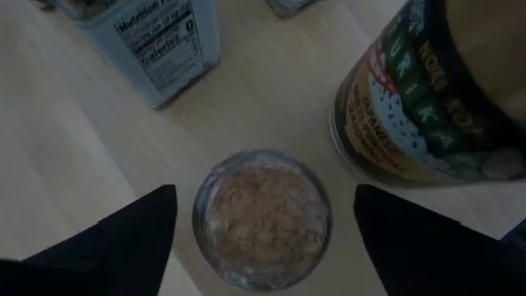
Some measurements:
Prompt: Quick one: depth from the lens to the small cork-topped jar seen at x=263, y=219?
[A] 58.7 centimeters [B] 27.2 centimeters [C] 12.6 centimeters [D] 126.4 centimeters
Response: C

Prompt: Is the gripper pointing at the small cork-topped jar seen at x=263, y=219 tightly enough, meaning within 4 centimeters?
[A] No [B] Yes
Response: B

